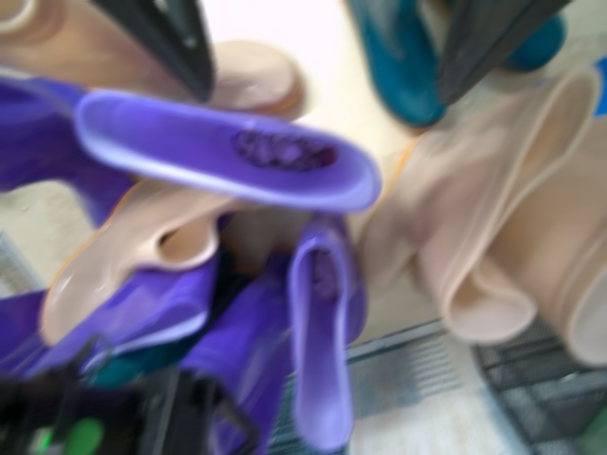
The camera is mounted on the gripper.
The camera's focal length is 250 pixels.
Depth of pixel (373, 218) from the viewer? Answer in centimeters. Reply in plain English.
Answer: Along the camera's viewing axis, pixel (373, 218) is 39.8 cm out.
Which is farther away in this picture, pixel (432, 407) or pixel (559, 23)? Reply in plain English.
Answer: Between pixel (432, 407) and pixel (559, 23), the greater distance from the camera belongs to pixel (432, 407).
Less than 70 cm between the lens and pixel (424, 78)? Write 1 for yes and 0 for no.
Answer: 1
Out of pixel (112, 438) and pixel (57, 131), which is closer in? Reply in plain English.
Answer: Looking at pixel (112, 438) and pixel (57, 131), the camera sits closer to pixel (112, 438).
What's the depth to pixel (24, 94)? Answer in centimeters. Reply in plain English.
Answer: Pixel (24, 94) sits 31.8 cm from the camera.
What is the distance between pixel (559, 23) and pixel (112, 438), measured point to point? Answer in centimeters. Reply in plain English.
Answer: Going straight from pixel (559, 23) to pixel (112, 438) covers 53.6 cm.
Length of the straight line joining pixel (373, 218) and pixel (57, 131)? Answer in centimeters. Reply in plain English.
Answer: A straight line from pixel (373, 218) to pixel (57, 131) would be 42.7 cm long.
